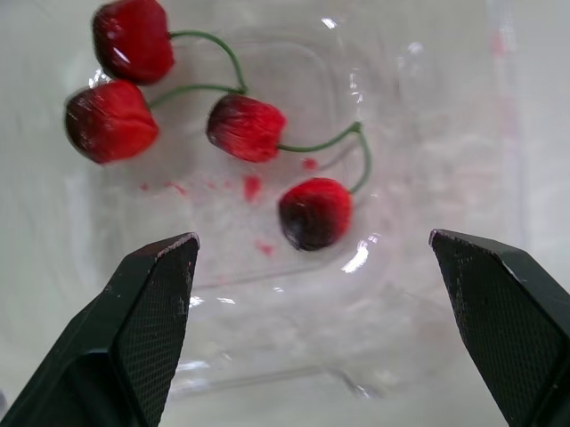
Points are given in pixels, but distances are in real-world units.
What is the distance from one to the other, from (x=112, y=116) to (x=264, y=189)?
2.68 inches

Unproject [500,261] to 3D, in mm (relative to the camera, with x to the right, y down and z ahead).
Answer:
(44, 10, 71)

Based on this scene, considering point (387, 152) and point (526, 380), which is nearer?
point (526, 380)

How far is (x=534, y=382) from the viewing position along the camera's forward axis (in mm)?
62

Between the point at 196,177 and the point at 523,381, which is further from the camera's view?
the point at 196,177

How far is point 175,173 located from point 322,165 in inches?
2.55

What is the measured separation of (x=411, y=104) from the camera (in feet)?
0.50

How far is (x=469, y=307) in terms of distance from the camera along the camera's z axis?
0.270 feet

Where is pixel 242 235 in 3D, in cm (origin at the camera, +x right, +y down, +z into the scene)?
(-1.9, 0.9, 15.5)

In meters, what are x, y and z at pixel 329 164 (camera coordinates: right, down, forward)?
(0.019, -0.023, 0.154)

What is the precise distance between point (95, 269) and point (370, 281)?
121 millimetres

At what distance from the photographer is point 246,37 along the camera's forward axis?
15.3 cm

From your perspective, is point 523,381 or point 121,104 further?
point 121,104

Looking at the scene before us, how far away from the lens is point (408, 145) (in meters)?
0.15

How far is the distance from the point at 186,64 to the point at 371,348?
0.15m

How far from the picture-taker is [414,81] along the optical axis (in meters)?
0.15

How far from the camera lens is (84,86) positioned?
151 mm

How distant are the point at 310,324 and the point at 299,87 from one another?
10.4 cm

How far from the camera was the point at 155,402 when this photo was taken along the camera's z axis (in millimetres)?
68

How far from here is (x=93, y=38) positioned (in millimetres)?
137

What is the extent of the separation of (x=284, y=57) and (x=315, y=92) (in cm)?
2.1
